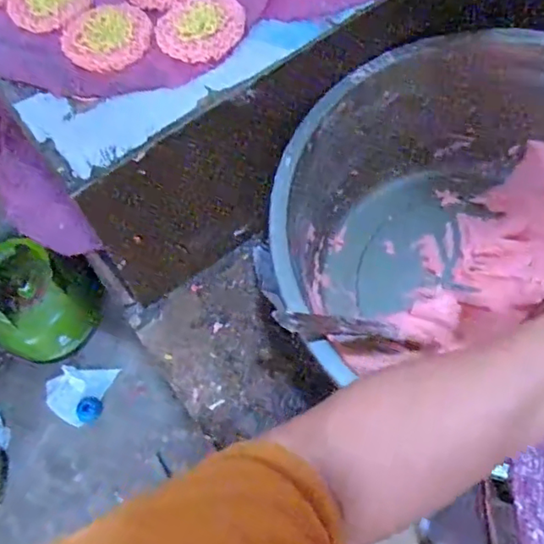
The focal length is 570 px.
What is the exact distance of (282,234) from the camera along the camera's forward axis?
0.481m

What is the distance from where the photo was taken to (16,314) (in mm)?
1320

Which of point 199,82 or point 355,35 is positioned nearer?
point 199,82

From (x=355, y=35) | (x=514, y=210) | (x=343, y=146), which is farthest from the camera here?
(x=514, y=210)

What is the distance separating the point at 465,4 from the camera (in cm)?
55.3

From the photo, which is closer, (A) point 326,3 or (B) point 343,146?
(A) point 326,3

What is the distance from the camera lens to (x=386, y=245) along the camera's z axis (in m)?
0.660

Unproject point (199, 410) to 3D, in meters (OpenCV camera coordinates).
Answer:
(-0.076, 0.145, 0.597)

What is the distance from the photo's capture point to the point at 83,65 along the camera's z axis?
0.472m

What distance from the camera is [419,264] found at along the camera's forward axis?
648 millimetres

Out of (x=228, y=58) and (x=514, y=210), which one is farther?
(x=514, y=210)

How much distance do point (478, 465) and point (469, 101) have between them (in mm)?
433

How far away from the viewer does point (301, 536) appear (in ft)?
0.838

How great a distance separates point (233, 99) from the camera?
1.538 ft

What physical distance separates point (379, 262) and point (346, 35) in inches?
9.98

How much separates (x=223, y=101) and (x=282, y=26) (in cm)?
9.4

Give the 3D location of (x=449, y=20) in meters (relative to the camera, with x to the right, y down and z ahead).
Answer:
(0.172, -0.244, 0.556)

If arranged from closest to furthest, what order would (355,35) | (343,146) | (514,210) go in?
(355,35) < (343,146) < (514,210)

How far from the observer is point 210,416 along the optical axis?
0.595m

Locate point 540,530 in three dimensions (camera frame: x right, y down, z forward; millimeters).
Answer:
(168, 162, 373)

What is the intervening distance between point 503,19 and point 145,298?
462 mm

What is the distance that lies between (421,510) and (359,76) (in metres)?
0.390

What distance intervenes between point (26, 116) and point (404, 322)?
1.249ft
